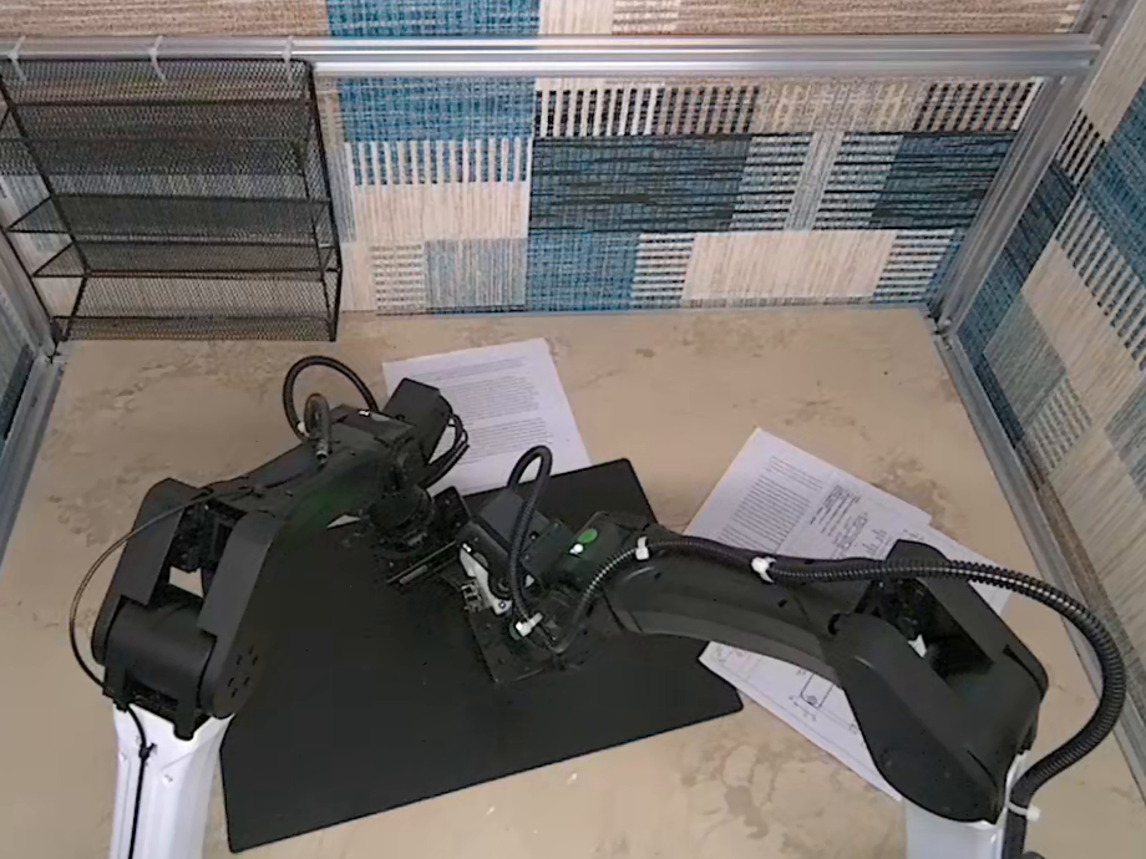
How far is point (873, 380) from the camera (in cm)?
116.6
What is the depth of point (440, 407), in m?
0.881
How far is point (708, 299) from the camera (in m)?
1.268
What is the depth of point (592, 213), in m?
1.160
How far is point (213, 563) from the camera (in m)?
0.612
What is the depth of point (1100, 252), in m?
0.981
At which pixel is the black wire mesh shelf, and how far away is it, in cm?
(142, 199), 112.6 cm
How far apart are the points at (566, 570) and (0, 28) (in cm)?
78.3
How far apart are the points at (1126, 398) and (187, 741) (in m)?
0.938
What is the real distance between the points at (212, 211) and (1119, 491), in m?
1.042
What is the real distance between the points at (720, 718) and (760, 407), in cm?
40.4
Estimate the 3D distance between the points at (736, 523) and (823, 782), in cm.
27.7
